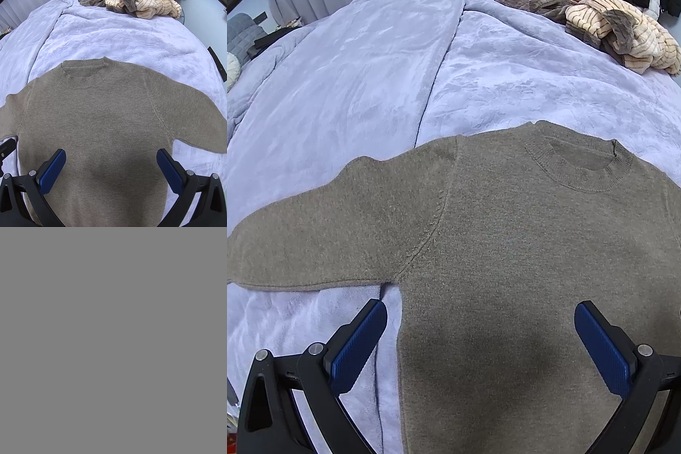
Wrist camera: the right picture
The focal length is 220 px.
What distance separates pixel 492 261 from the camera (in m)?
0.197

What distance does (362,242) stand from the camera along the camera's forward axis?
21.5cm

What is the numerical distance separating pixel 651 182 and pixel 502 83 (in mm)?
242

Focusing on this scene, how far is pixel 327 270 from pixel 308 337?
0.087 meters

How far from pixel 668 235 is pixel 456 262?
0.255 metres

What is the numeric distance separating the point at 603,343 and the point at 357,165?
273mm

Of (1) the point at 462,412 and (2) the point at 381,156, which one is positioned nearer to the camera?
(1) the point at 462,412

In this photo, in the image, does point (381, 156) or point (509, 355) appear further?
point (381, 156)

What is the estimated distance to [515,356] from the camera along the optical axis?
0.567 ft

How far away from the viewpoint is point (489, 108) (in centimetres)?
25.7

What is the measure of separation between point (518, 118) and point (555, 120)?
4.7 cm

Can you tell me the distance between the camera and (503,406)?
0.519 feet

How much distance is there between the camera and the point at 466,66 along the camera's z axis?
0.942 feet

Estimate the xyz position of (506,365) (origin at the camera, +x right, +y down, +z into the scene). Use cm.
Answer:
(4.5, 12.4, 17.2)

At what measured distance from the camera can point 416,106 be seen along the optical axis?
27.3 centimetres

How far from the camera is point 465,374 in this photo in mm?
173

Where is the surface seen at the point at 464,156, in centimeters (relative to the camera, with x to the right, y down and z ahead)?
(1.0, -7.3, 22.7)

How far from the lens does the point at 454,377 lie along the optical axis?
173mm

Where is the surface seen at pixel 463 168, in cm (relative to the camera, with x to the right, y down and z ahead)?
(0.9, -5.9, 22.3)

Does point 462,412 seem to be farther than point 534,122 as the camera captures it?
No

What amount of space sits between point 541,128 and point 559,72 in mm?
151
